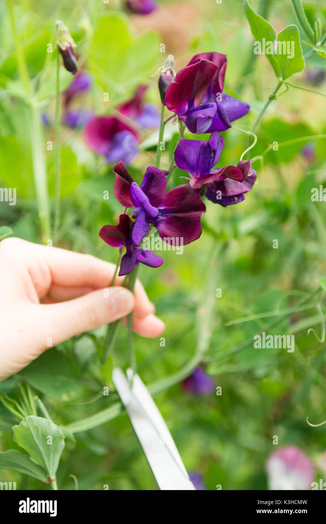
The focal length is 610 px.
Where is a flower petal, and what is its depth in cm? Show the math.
Position in the image: (180, 214)
Edges: (175, 238), (187, 184)
Apparent span = √((187 − 175)² + (238 − 184)²) = 55 px
Actual span ≈ 2.6 cm
Distance = focal length × actual span ÷ apparent span = 610 × 2.6 ÷ 55 = 28.8 cm
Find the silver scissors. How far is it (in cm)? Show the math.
Position in the image: (151, 432)
Edges: (117, 367), (181, 490)
Apparent span = √((181 − 117)² + (490 − 367)²) = 139 px
Actual span ≈ 8.0 cm
Distance = focal length × actual span ÷ apparent span = 610 × 8.0 ÷ 139 = 35.1 cm
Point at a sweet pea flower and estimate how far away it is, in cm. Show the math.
Position in the image: (159, 205)
Edges: (113, 170), (200, 230)
Apparent span = √((200 − 113)² + (230 − 170)²) = 106 px
Actual span ≈ 5.0 cm
Distance = focal length × actual span ÷ apparent span = 610 × 5.0 ÷ 106 = 28.8 cm
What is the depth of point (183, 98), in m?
0.290
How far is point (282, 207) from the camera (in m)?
0.470
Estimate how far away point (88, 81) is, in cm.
50.4
